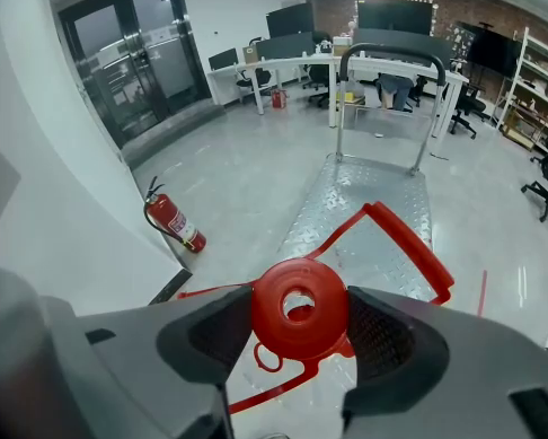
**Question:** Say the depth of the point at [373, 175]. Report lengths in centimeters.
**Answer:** 82.8

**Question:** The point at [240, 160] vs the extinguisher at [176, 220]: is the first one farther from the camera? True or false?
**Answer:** True

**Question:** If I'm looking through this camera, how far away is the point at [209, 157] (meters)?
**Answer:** 1.696

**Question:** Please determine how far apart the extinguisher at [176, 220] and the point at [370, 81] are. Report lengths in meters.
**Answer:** 4.458

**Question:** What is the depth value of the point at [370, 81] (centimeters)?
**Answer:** 273.0

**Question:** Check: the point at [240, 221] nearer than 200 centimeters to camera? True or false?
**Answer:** True

